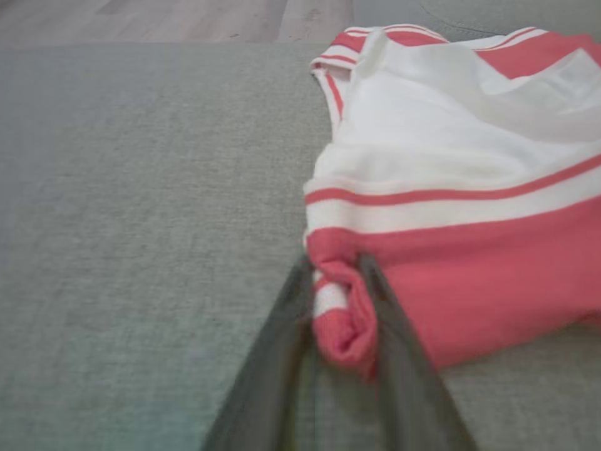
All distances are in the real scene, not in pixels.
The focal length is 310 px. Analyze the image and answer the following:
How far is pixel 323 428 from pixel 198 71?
20.0cm

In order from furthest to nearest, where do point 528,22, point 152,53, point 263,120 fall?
point 528,22 → point 152,53 → point 263,120

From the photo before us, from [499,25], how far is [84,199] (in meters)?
0.45

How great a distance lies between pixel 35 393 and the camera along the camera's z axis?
0.269 ft

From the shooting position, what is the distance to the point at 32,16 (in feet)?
4.00

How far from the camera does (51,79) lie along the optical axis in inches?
7.78

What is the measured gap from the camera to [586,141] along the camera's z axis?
108mm

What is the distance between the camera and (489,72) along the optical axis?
131mm

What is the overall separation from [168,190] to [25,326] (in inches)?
2.39

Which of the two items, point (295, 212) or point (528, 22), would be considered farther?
point (528, 22)

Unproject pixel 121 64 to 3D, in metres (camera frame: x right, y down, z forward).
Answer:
(-0.113, -0.102, 0.207)

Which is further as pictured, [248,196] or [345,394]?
[248,196]

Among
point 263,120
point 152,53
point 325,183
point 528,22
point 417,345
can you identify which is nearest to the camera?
point 417,345

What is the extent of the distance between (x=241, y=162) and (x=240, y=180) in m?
0.01

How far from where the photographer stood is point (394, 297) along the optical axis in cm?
7.8

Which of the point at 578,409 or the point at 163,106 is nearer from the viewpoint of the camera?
the point at 578,409

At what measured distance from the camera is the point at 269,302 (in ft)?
0.30

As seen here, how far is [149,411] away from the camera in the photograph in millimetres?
78

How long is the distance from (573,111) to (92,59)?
0.904ft

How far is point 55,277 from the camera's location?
10.3 centimetres

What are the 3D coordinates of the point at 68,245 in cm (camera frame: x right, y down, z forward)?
(-7.9, 0.7, 11.1)

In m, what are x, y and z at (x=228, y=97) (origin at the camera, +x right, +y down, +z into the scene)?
(-0.037, -0.068, 0.170)

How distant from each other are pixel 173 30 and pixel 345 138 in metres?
1.26
